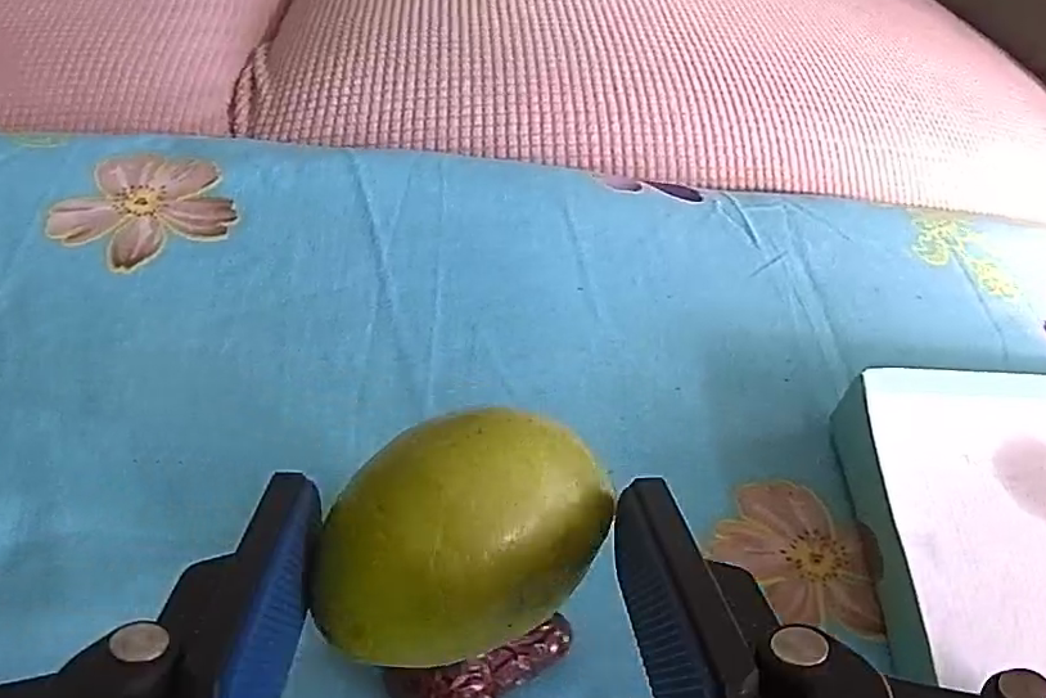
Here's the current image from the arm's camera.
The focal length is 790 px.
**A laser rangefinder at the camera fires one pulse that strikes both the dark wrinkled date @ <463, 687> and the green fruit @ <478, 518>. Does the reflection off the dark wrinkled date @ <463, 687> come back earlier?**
No

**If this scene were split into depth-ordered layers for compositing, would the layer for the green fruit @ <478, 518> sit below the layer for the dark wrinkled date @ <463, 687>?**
No

